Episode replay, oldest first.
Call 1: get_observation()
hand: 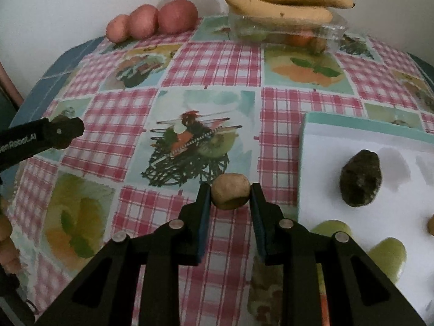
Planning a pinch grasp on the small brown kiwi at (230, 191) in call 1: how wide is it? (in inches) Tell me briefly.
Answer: roughly 1 inch
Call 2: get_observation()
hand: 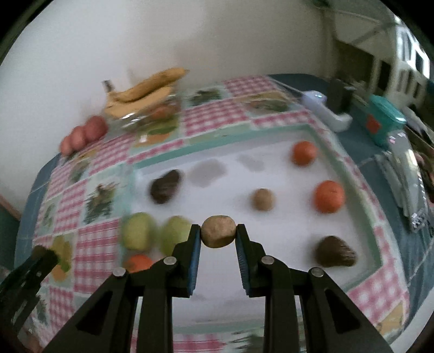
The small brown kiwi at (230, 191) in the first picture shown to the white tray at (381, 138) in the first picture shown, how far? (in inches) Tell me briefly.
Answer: It comes to 7 inches.
